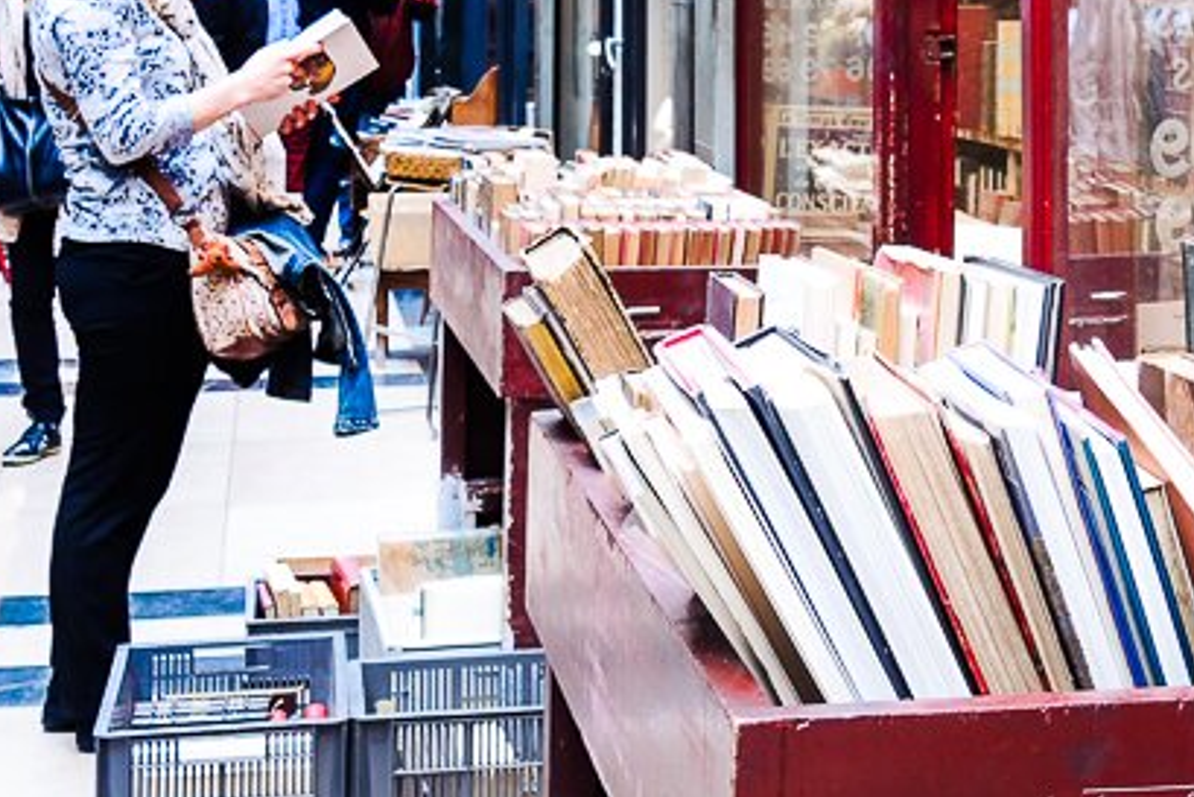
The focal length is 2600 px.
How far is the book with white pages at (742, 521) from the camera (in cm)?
185.4
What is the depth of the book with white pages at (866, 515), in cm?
185.5
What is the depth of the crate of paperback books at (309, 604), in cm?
528.9
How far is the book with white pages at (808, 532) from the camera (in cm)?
185.2
